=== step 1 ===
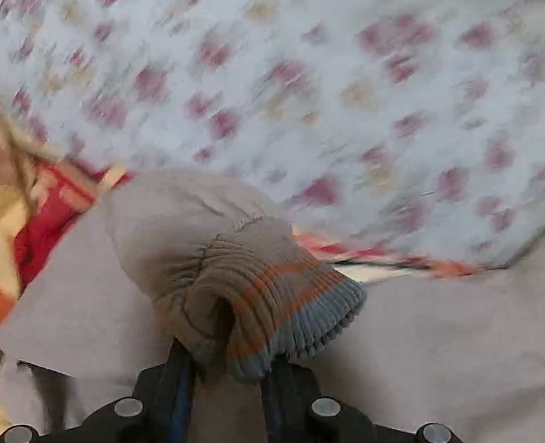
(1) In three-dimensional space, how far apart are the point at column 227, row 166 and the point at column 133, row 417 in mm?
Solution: 236
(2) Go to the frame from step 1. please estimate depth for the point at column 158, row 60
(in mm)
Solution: 266
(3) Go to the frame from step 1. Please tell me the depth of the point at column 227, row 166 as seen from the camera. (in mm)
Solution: 286
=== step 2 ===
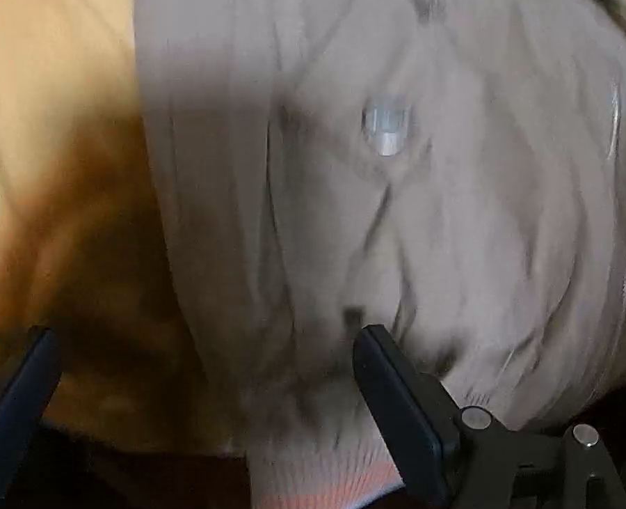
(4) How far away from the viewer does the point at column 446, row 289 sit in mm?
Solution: 138
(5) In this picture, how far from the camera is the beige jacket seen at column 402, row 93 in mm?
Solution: 140
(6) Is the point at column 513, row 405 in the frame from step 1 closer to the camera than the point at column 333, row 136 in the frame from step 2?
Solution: Nope.
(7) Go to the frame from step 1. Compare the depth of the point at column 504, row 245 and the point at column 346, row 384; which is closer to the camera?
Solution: point at column 346, row 384
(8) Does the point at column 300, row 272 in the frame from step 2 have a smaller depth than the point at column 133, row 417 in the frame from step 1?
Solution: Nope.
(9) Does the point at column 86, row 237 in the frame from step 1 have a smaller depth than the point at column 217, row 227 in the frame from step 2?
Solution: Nope.
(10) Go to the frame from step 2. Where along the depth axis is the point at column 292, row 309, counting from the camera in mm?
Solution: 122
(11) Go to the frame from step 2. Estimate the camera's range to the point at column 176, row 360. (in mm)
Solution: 126
